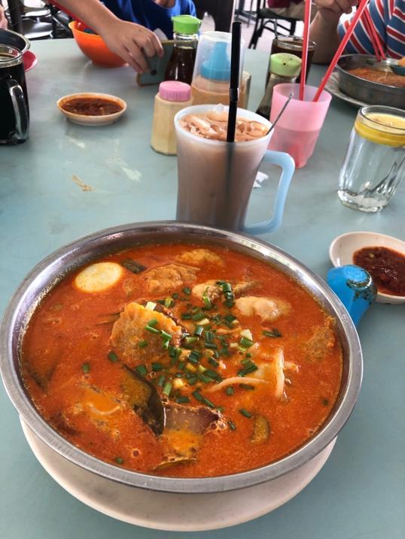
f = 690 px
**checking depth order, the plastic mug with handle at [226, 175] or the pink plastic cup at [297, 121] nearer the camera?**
the plastic mug with handle

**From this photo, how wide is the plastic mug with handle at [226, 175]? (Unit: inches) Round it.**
around 4 in

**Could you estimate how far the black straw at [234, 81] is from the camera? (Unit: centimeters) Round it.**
around 54 cm

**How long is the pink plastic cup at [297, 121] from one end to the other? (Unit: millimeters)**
around 92 mm

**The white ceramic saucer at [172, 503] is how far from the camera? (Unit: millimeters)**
around 428 mm

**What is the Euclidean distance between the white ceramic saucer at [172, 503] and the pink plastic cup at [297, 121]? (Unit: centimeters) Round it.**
around 47 cm

